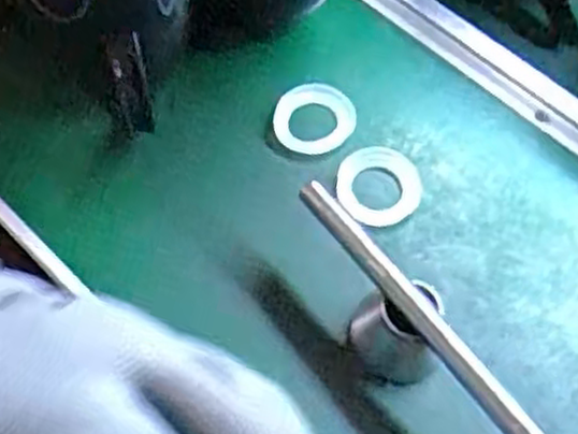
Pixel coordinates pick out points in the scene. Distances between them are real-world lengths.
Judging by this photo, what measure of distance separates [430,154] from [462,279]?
9.6 centimetres

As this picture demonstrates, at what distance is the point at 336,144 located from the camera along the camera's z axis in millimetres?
624

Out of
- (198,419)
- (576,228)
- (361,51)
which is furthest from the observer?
(361,51)

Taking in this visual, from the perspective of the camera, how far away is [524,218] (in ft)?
1.971

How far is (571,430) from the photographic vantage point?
541 mm

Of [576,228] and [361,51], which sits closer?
[576,228]

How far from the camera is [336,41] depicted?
67.5 cm

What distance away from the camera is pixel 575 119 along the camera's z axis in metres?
0.644

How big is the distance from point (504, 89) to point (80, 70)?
1.076ft

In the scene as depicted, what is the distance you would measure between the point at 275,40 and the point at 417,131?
0.150 meters

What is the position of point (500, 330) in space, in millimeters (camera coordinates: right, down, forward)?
(140, 74, 570)

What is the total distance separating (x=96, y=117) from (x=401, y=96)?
0.761ft

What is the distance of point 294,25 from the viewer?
67.6 centimetres

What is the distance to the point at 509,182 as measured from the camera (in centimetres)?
61.7

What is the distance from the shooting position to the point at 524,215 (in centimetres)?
60.3

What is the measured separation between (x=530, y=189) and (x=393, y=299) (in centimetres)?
17.3

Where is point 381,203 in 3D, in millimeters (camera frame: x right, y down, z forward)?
(67, -11, 608)

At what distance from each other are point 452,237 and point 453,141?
7.6 centimetres

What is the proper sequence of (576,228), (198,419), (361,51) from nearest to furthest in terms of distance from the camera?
(198,419) → (576,228) → (361,51)

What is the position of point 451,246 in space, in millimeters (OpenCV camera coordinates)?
(114, 20, 595)

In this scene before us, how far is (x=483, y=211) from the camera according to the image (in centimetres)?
60.8

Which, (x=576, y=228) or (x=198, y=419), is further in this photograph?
(x=576, y=228)
